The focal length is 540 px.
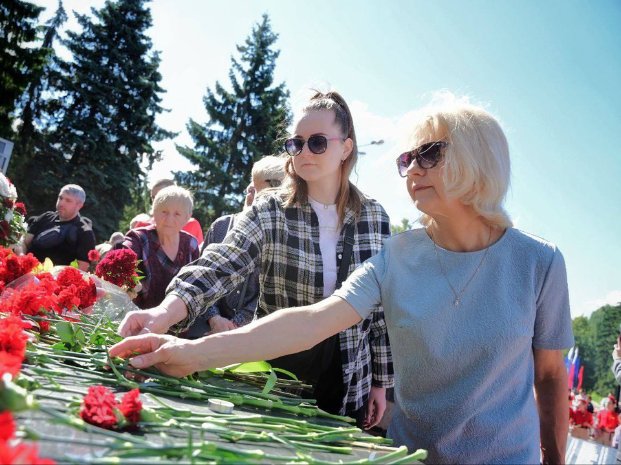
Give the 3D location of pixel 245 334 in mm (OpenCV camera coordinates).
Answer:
(-207, 327, 1720)

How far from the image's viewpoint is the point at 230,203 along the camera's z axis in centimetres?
2762

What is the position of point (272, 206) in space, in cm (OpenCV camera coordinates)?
(-19, -13, 267)

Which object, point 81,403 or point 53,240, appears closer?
point 81,403

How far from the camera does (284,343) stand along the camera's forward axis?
5.79 feet

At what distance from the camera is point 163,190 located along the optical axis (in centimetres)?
506

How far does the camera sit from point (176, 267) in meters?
4.72

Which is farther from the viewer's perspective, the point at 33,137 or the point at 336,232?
the point at 33,137

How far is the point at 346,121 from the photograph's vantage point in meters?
2.98

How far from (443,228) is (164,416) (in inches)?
51.7

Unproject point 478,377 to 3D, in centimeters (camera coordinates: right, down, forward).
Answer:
(54, 46, 172)

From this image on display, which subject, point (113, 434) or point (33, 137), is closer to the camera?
point (113, 434)

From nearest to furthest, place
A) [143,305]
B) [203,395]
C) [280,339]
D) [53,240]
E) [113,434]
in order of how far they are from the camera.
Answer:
[113,434]
[203,395]
[280,339]
[143,305]
[53,240]

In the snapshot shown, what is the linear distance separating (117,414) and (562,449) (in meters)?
1.58

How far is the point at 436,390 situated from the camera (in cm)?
179

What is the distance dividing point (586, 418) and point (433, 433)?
16.2m

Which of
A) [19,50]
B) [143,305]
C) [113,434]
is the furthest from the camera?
[19,50]

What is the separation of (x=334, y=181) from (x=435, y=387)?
4.63 feet

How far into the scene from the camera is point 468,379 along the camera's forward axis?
5.70ft

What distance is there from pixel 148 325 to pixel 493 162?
1370 millimetres

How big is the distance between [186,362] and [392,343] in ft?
2.55

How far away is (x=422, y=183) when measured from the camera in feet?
6.70

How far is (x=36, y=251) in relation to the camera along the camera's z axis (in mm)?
6250
